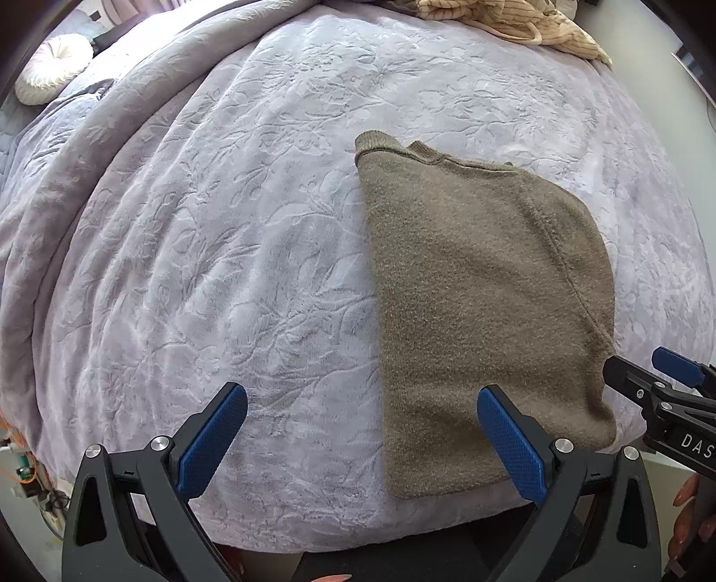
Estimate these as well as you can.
[request] Estimate the camera's range to the olive-brown knit sweater located at (483, 305). I need it in mm. Reply in plain English.
[reply] Looks like 193 millimetres.
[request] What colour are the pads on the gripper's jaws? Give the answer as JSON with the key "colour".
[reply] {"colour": "blue"}
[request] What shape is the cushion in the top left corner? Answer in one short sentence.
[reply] The cushion is round.
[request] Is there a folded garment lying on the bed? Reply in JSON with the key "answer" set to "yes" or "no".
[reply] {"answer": "yes"}
[request] what is distance of the lilac bedspread located at (224, 250) to the camera
I need it in mm. Reply in plain English.
[reply] Roughly 212 millimetres.
[request] How far away from the viewer does the spot at pixel (333, 468) sit? I need it in mm. Reply in plain English.
[reply] 182 millimetres or so.
